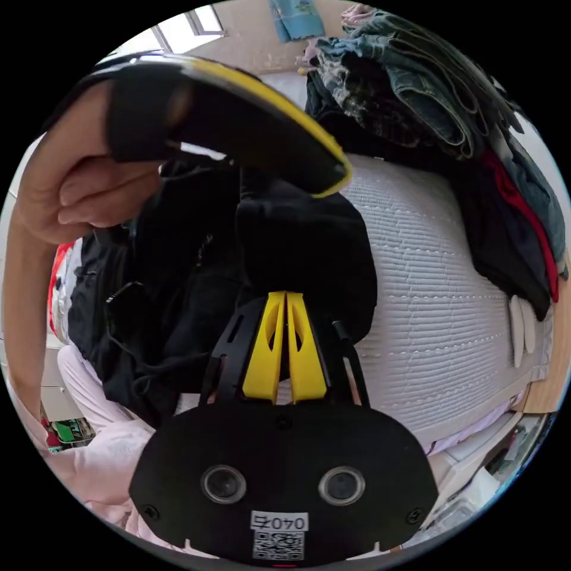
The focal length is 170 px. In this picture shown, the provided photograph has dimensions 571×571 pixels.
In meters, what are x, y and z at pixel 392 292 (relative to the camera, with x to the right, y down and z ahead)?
(0.133, 0.001, 0.182)

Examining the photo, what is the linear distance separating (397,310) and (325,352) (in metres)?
0.16

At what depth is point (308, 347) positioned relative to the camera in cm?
7.7

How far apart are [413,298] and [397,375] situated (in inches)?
3.86

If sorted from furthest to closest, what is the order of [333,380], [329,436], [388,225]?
[388,225], [333,380], [329,436]

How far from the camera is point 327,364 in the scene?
0.07 m

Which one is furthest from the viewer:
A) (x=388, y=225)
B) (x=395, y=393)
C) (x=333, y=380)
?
(x=388, y=225)

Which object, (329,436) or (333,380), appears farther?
(333,380)

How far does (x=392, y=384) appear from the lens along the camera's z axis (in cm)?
15.7

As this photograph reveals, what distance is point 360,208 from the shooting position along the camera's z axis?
0.709 feet

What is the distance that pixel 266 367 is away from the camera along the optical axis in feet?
0.22

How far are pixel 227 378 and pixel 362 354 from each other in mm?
161

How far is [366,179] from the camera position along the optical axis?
228mm

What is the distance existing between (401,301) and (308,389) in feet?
0.59

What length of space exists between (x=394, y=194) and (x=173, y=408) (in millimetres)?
503

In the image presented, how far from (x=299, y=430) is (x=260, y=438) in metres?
0.01

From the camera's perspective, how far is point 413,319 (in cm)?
17.0

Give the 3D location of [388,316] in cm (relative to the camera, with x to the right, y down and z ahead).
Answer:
(12.5, 2.8, 17.7)

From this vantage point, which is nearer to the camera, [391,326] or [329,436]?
[329,436]

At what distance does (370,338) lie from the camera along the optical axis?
174 mm

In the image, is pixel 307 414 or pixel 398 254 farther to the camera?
pixel 398 254

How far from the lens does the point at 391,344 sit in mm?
169

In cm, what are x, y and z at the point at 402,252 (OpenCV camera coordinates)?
(16.3, -5.5, 19.2)
